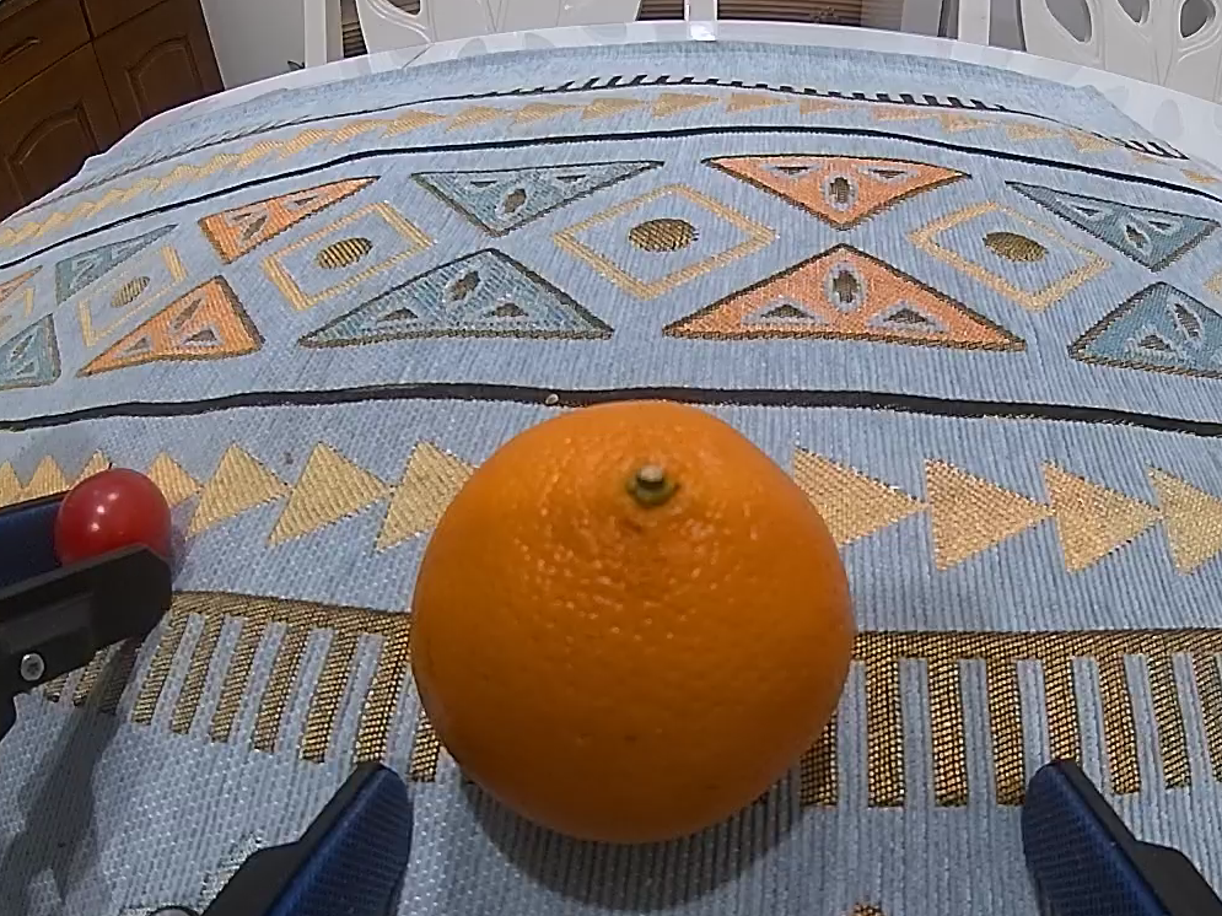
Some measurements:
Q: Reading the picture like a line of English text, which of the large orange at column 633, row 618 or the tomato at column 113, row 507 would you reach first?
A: The tomato.
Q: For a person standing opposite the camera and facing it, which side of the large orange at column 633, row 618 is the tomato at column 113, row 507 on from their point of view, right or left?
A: Right.
